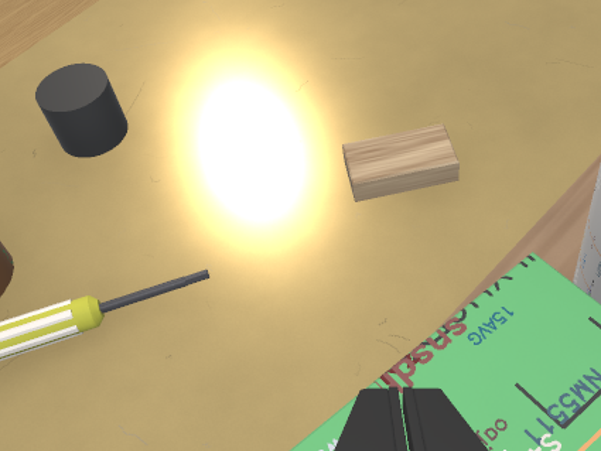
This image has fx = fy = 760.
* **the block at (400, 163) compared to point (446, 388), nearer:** point (446, 388)
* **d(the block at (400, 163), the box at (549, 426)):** 7 inches
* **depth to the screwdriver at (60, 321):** 12 inches
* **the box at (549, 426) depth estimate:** 7 inches
